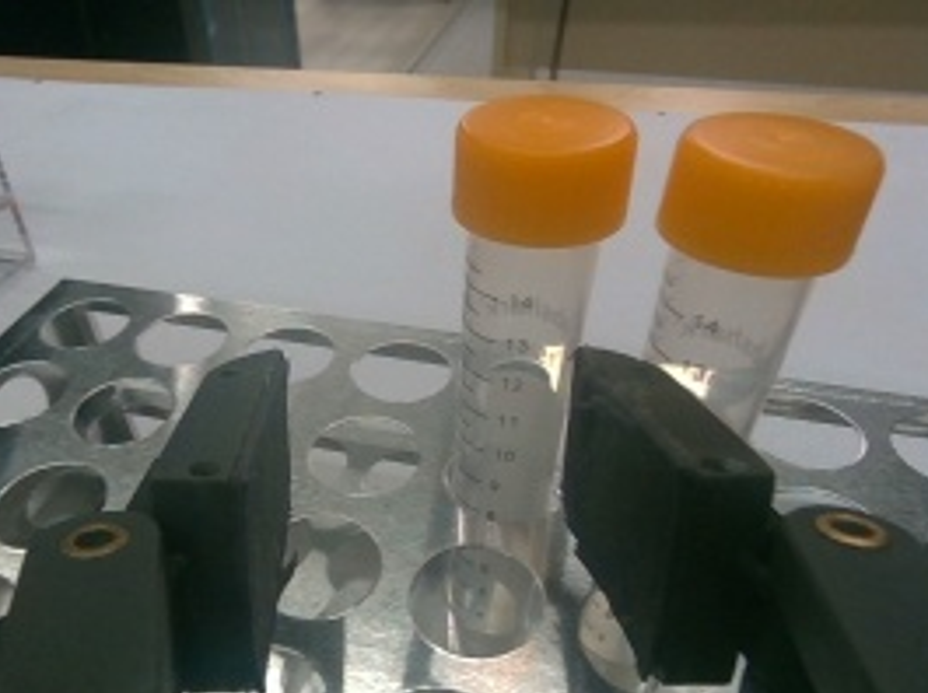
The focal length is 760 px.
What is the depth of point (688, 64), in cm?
142.9
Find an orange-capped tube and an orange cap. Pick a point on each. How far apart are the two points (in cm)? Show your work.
Orange-capped tube: at (775, 173), depth ≈ 7.5 cm
Orange cap: at (548, 148), depth ≈ 8.1 cm
Difference in the image plane ≈ 2.2 cm
Depth difference = 8.1 − 7.5 = 0.6 cm
Straight-line distance = √(difference in the image plane² + depth difference²) = √(2.2² + 0.6²) = 2.3 cm
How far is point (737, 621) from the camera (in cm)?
7.6
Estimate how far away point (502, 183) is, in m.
0.084
